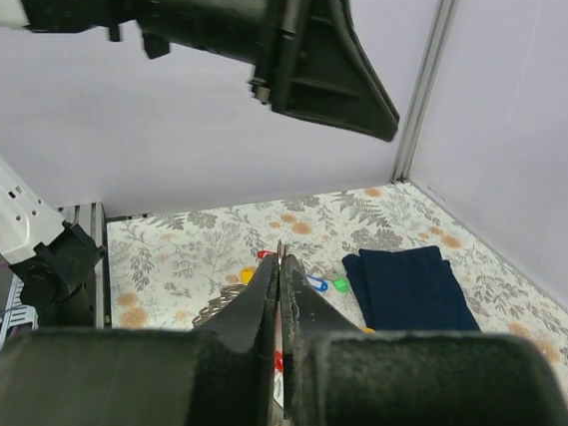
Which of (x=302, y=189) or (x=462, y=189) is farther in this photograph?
(x=302, y=189)

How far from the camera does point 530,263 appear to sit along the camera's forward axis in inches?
28.71

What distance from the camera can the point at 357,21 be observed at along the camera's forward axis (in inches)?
30.58

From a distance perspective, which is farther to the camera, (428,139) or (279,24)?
(428,139)

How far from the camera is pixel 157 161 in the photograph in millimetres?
788

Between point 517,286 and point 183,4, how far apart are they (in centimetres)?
70.8

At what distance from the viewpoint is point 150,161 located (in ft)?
2.568

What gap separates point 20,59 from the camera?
2.016ft

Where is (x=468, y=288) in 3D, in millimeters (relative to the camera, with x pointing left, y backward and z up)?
(-322, -678, -132)

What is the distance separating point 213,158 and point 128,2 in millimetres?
567

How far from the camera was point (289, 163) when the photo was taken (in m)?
0.906

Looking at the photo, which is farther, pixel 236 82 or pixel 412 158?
pixel 412 158

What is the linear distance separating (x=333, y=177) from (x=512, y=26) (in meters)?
0.471

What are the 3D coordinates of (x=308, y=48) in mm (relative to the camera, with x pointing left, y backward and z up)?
(-15, -239, 101)

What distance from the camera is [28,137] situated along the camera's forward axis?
68.0cm

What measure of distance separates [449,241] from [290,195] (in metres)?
0.375

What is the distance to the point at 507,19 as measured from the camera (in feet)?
2.315

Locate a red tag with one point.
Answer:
[278, 360]
